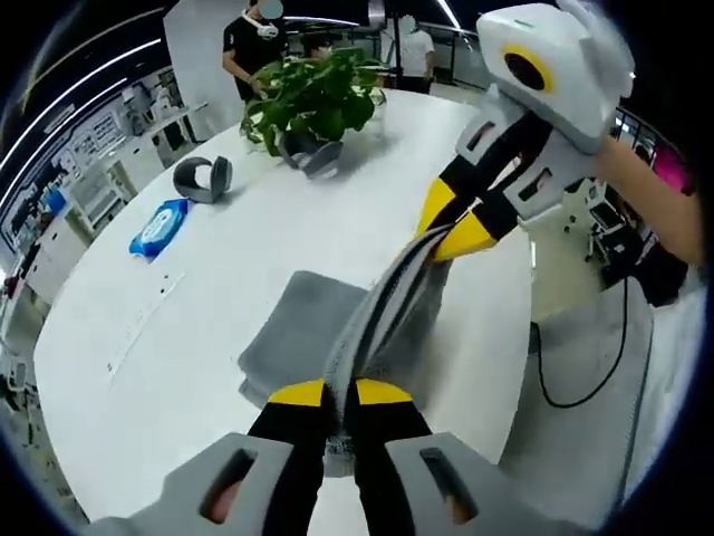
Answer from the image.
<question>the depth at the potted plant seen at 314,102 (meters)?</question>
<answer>0.434 meters</answer>
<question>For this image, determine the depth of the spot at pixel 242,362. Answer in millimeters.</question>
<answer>264 millimeters</answer>
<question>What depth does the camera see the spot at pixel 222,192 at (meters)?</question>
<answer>0.503 meters</answer>
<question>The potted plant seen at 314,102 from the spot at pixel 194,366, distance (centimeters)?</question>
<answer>56.5 centimeters</answer>
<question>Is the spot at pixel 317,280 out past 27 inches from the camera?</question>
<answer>Nope</answer>
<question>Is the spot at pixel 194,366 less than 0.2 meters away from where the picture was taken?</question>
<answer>Nope</answer>
